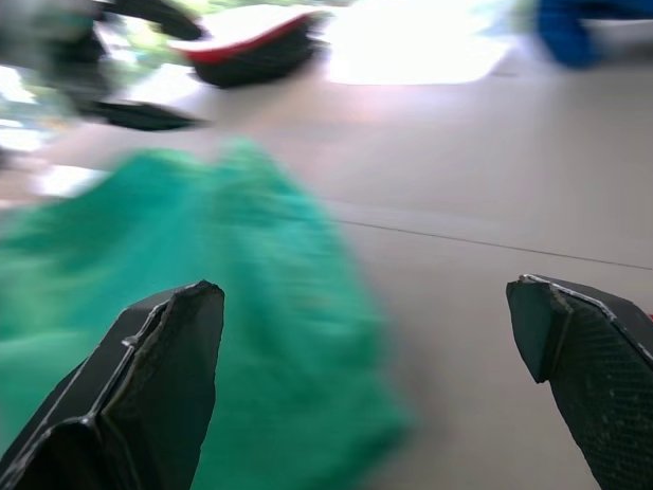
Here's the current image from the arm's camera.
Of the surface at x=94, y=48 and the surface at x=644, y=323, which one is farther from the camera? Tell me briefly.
That's the surface at x=94, y=48.
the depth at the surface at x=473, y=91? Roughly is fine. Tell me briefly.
Somewhere near 39 centimeters.
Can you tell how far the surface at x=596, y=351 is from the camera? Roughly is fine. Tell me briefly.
Somewhere near 7 centimeters.
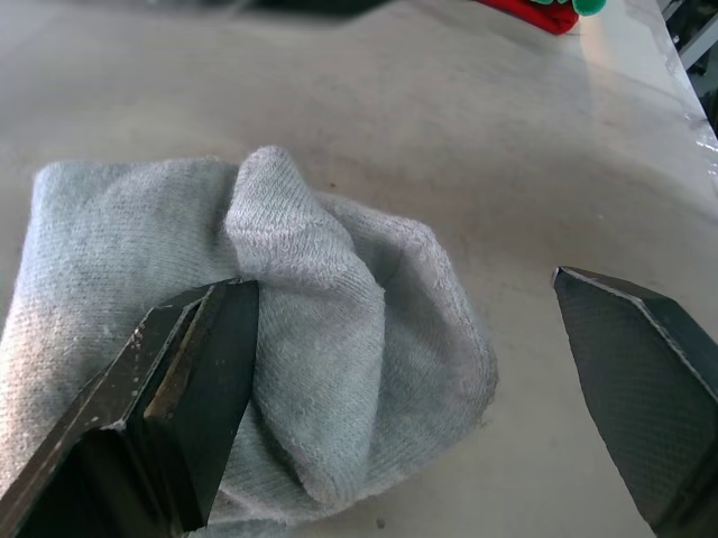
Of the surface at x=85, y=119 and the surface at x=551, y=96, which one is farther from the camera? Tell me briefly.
That's the surface at x=551, y=96.
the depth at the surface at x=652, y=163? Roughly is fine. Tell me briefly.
Somewhere near 24 centimeters.
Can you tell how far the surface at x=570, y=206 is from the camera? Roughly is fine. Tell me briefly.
Somewhere near 20 centimeters.
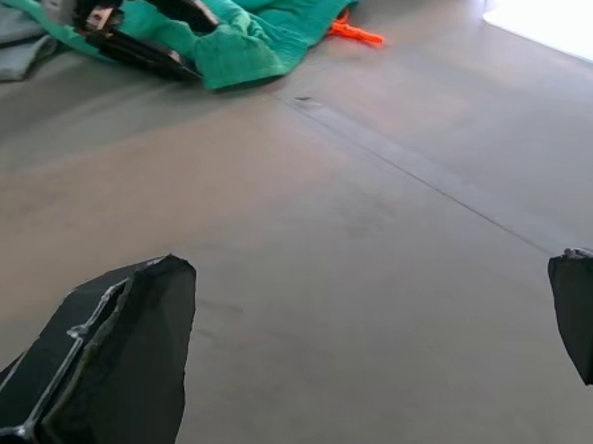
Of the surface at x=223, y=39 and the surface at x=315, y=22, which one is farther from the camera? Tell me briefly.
That's the surface at x=315, y=22.
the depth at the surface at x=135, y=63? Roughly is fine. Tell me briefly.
Somewhere near 43 centimeters.
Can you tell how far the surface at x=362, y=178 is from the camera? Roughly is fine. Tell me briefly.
Somewhere near 31 centimeters.
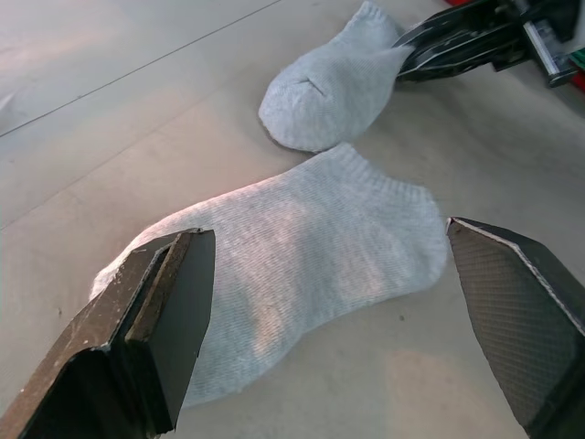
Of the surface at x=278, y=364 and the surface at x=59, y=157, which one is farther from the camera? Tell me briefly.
That's the surface at x=59, y=157.
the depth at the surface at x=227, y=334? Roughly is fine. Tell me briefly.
Somewhere near 14 centimeters.
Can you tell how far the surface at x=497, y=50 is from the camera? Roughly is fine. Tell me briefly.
Somewhere near 22 centimeters.
